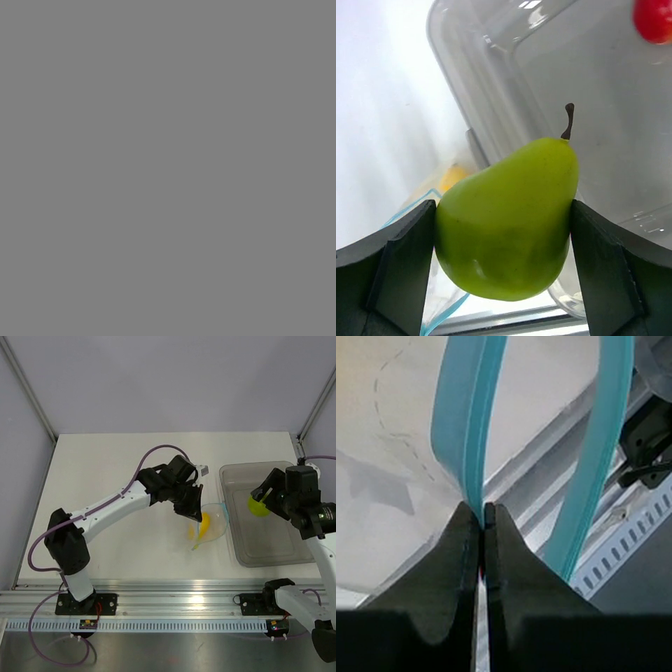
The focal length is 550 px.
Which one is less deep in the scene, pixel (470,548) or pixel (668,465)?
pixel (470,548)

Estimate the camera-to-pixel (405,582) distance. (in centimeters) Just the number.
9.1

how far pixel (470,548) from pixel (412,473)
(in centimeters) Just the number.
23.6

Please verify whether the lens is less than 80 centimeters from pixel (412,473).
yes

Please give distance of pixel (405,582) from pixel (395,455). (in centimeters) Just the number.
24.3

